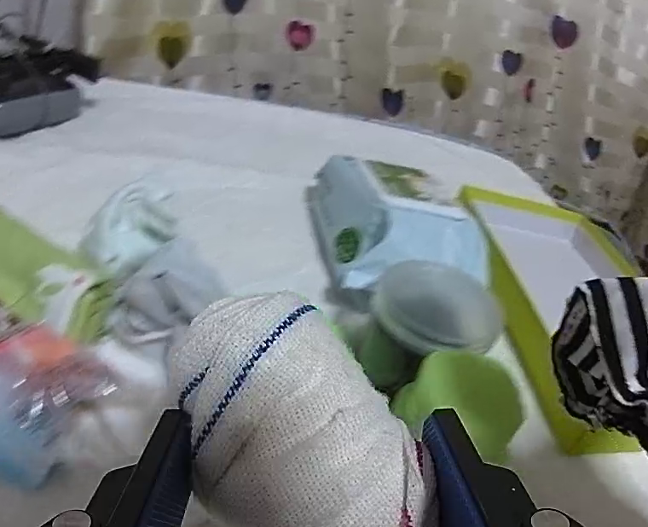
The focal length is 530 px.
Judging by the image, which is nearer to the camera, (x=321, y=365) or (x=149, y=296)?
(x=321, y=365)

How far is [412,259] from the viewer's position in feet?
1.024

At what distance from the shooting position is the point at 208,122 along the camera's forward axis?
0.553 meters

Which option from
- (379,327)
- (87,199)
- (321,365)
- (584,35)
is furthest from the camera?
(584,35)

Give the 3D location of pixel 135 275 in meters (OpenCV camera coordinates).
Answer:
(-0.086, 0.005, 0.231)

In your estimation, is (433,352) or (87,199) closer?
(433,352)

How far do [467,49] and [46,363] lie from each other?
0.839 meters

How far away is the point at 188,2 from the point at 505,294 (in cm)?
60.1

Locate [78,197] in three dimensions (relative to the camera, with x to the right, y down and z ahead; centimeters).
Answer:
(-19.0, -5.3, 37.4)

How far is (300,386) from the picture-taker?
0.103 metres

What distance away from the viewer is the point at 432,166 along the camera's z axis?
598mm

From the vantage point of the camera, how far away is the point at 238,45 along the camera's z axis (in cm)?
73.7

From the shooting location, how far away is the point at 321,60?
81.9cm

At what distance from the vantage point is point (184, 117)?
21.74 inches

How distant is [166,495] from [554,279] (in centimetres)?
42.6

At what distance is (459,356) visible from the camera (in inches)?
9.08

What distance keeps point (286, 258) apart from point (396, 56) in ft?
1.765

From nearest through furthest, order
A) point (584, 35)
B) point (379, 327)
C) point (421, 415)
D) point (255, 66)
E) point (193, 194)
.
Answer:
point (421, 415), point (379, 327), point (193, 194), point (255, 66), point (584, 35)

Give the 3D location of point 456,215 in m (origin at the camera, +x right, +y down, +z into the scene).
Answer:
(0.087, -0.032, 0.336)

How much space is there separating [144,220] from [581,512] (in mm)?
294

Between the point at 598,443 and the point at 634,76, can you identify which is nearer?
the point at 598,443

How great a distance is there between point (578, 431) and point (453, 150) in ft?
1.554

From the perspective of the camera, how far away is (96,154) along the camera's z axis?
44.0 cm
